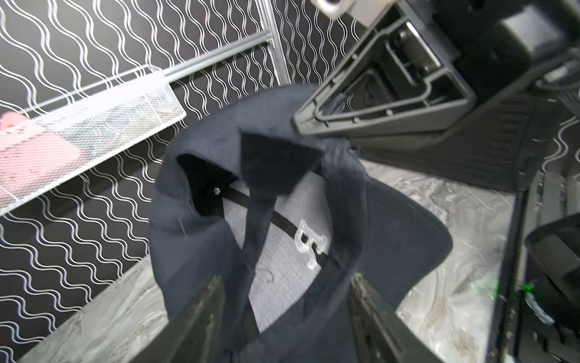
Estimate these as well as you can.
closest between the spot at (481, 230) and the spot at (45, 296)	The spot at (481, 230)
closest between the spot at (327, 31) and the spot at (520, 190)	The spot at (520, 190)
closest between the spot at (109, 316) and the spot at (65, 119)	The spot at (65, 119)
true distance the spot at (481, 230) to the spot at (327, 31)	60cm
